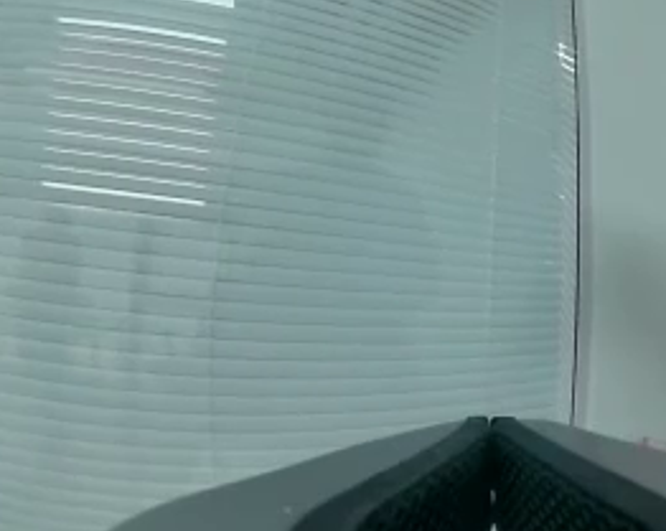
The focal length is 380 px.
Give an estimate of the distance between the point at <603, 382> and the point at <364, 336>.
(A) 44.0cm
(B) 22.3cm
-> A
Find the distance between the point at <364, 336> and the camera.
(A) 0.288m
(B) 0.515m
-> B
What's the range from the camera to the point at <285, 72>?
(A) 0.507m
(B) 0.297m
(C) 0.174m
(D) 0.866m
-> A
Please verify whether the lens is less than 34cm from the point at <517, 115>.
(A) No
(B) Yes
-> A
